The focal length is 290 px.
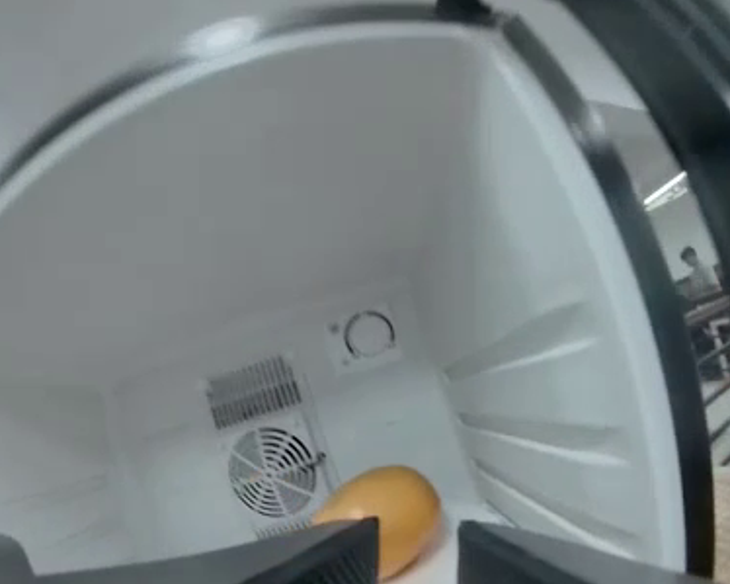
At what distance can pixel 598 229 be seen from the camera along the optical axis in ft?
0.23

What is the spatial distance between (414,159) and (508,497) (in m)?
0.21

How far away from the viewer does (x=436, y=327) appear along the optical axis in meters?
0.23

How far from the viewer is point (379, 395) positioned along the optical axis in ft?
0.82

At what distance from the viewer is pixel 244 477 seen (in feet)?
0.75

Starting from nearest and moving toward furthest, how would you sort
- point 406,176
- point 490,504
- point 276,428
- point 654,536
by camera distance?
point 654,536
point 406,176
point 490,504
point 276,428

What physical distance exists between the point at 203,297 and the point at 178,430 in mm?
150

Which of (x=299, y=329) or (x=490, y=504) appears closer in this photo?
(x=490, y=504)

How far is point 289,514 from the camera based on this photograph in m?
0.21

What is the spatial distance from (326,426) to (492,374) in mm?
162

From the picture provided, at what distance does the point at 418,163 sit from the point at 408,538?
0.20 meters

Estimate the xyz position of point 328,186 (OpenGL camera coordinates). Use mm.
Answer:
(-18, 52, -150)

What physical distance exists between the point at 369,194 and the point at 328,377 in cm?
16.5

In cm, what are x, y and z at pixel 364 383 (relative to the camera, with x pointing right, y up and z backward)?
(-0.2, -8.1, -25.6)

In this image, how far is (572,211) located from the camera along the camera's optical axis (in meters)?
0.08

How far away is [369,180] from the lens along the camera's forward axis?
15.2cm

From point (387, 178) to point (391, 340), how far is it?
0.506 ft

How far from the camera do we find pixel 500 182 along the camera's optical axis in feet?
0.35

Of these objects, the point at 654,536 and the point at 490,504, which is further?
the point at 490,504

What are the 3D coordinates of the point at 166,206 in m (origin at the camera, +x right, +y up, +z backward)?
(-0.090, 0.042, -0.130)

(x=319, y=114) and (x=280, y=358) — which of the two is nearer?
(x=319, y=114)

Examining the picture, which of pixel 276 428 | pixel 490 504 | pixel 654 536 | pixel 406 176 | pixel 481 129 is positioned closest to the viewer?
pixel 654 536

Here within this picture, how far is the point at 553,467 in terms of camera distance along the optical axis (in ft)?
0.32
